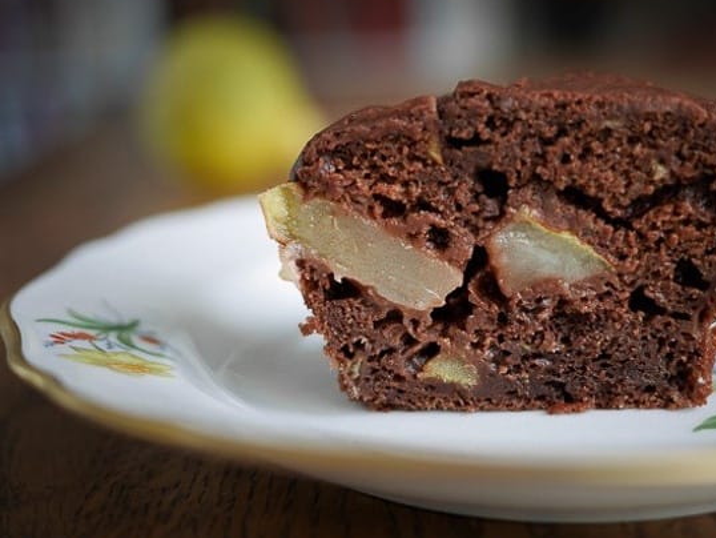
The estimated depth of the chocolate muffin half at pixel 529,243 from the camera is 22.0 centimetres.
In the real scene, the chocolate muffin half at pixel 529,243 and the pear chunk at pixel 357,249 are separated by 2.4 centimetres, point to point.
